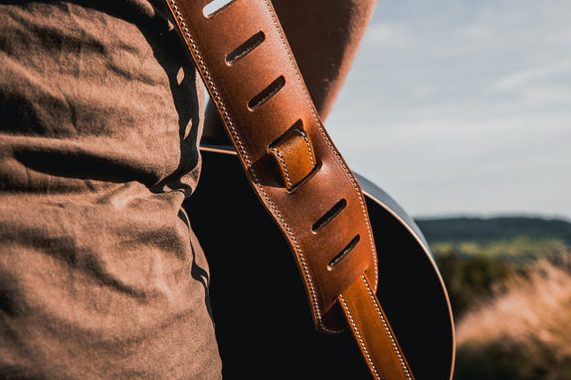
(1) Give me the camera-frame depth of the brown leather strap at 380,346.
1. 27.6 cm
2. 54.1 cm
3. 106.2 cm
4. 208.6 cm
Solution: 2
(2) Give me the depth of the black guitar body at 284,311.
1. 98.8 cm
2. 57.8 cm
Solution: 2
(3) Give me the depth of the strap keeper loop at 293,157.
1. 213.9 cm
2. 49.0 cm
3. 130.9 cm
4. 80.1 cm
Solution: 2
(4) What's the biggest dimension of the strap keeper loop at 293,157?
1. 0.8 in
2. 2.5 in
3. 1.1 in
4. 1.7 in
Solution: 4
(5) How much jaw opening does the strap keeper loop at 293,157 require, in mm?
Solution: 29 mm
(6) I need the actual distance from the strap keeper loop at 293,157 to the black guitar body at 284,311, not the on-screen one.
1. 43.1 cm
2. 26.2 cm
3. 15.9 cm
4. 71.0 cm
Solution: 3
